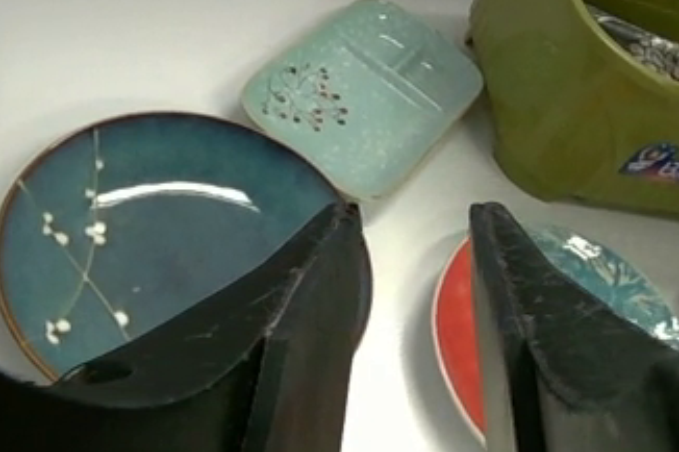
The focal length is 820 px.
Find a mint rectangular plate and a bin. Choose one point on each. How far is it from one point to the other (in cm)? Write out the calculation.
Mint rectangular plate: pixel (363, 90), depth: about 64.4 cm
Bin: pixel (605, 105), depth: about 57.3 cm
Offset across the image: about 17.7 cm
Depth offset = 64.4 - 57.3 = 7.1 cm
Total distance = sqrt(offset across the image^2 + depth offset^2) = sqrt(17.7^2 + 7.1^2) = 19.1 cm
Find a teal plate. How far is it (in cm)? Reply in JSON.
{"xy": [157, 230], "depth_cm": 49.0}
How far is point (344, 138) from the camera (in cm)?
60.6
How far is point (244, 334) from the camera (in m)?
0.085
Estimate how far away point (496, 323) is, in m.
0.090
